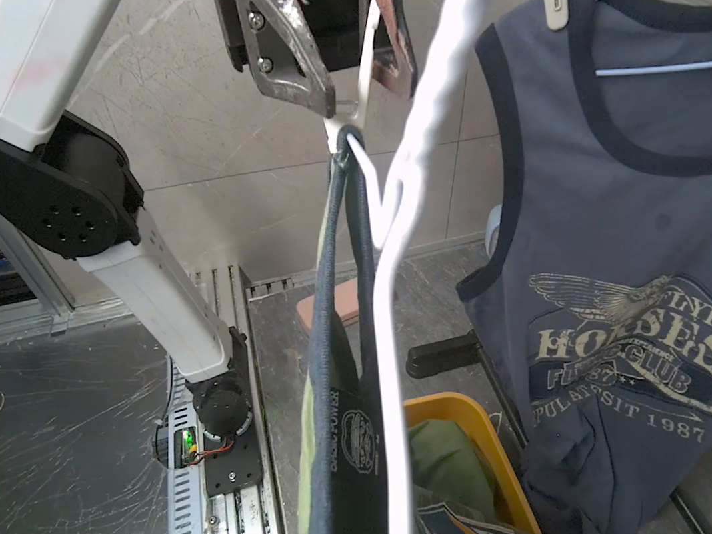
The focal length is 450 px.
Need depth of the point at (x=665, y=477) from the camera. I need it in metres. Just the number.
=> 0.469
Taking depth into account, what's the distance between the point at (x=677, y=529) and the point at (x=189, y=440)? I need it in metres. Just the number.
=> 0.658
How much distance separates the camera from the point at (x=236, y=7)? I need it in metres. Just the number.
=> 0.242
Between the point at (x=665, y=477) and the point at (x=569, y=131), how far is it? I need it in metres. Just the number.
=> 0.408
